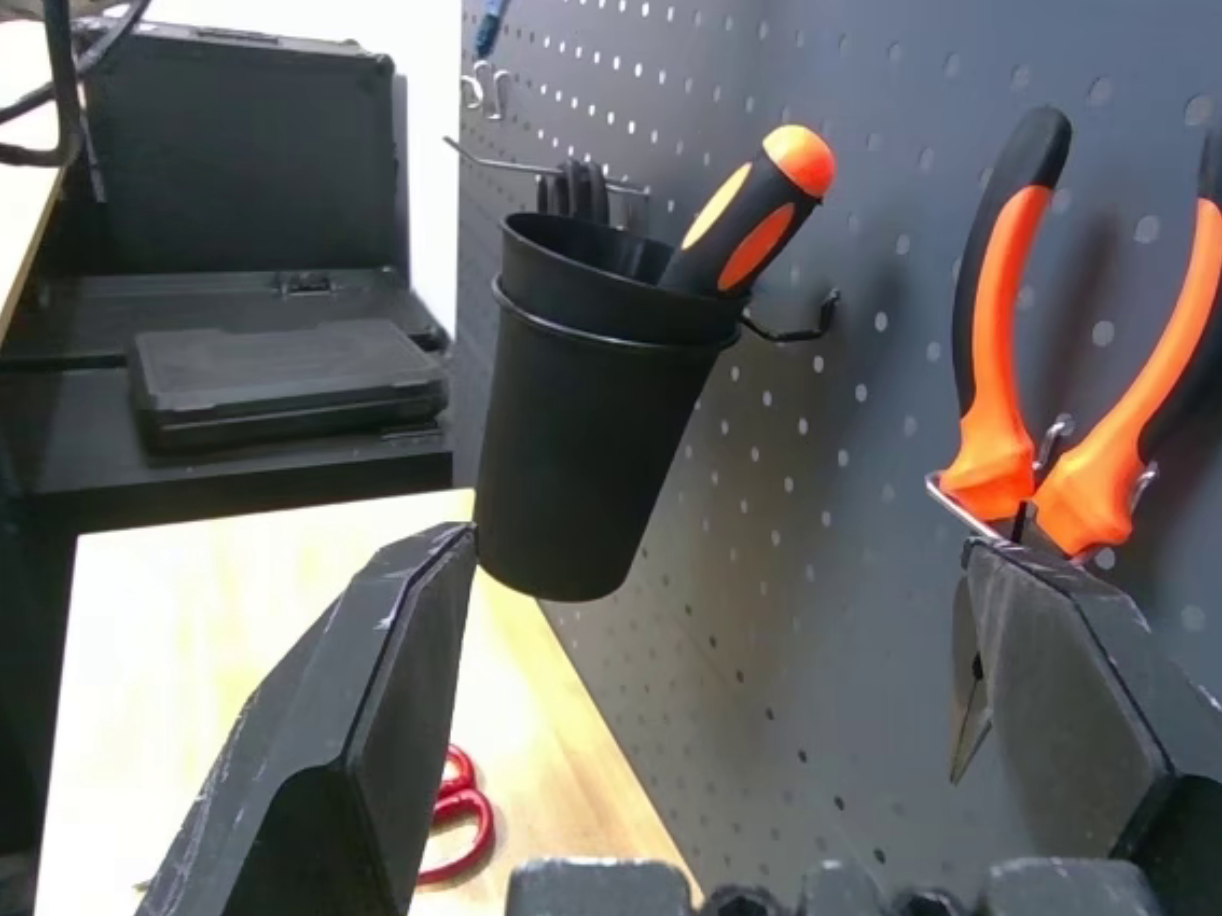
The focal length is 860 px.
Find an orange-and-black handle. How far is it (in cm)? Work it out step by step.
Position in the image: (753, 201)
Opposite edges: (691, 291), (818, 136)
Size in the image = sqrt((818 - 691)**2 + (291 - 136)**2) = 200 px
True size ~ 5.3 cm
Depth = focal length * true size / size in the image = 860 * 5.3 / 200 = 22.8 cm
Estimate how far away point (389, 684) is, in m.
0.09
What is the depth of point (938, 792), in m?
0.27
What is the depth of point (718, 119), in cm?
33.6
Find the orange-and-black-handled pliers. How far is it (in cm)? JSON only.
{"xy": [1167, 380], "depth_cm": 17.5}
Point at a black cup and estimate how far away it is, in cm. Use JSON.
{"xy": [582, 404], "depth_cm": 26.2}
